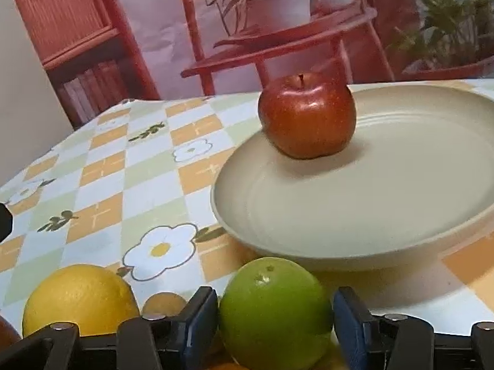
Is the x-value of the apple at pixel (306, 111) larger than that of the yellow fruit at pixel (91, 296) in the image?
yes
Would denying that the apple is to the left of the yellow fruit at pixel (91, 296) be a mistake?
no
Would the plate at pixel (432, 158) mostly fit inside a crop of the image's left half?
no
